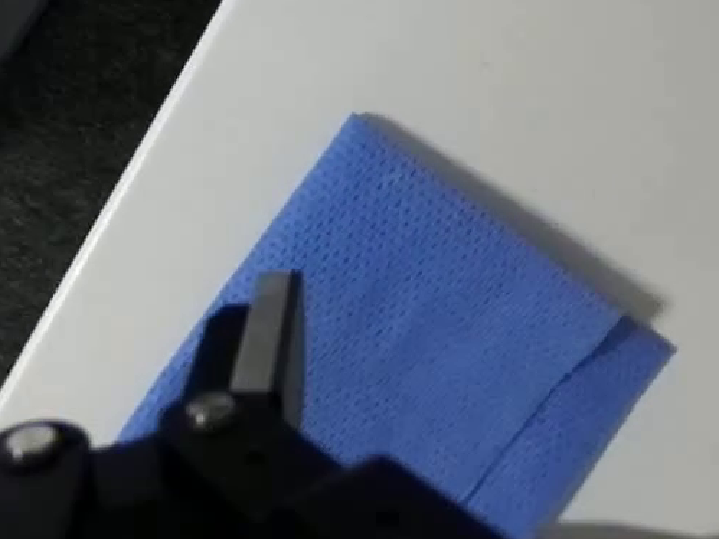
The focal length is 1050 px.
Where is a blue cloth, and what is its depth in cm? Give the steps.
Position in the image: (480, 371)
Opposite edges: (269, 227), (590, 467)
Size in pixels = √((590 - 269)² + (467 - 227)²) = 401 px
True size ≈ 13.5 cm
Distance = focal length × true size / size in pixels = 1050 × 13.5 / 401 = 35.3 cm
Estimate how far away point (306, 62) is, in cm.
32.7
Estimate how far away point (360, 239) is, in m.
0.33
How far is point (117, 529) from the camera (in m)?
0.11
